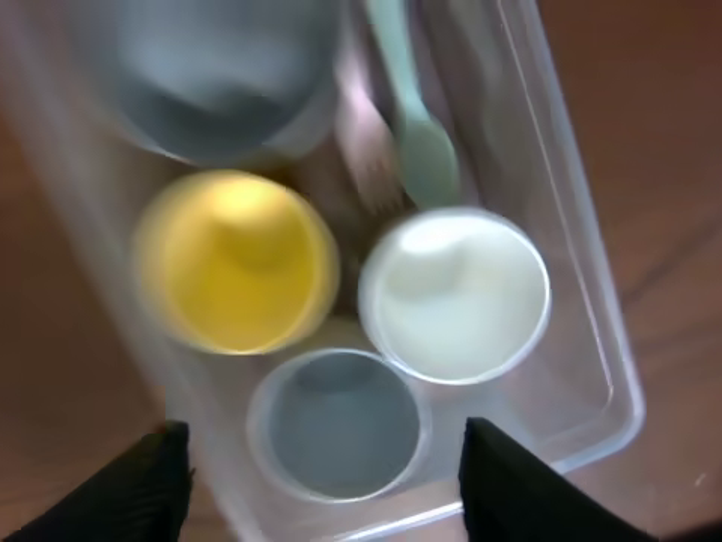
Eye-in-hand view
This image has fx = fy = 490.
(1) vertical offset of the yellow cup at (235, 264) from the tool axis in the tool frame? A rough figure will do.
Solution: down: 3 cm
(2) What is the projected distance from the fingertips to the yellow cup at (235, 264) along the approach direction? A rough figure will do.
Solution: 15 cm
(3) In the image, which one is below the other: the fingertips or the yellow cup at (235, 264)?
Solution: the fingertips
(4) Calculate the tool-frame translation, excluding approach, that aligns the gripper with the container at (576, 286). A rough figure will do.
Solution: right: 17 cm / down: 7 cm
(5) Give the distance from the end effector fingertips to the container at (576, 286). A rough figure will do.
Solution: 27 cm
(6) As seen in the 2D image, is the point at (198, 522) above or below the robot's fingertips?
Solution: below
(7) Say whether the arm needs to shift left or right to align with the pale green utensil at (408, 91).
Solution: right
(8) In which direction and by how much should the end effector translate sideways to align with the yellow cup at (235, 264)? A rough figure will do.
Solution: left: 4 cm
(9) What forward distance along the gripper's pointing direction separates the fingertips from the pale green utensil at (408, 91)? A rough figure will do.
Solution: 23 cm
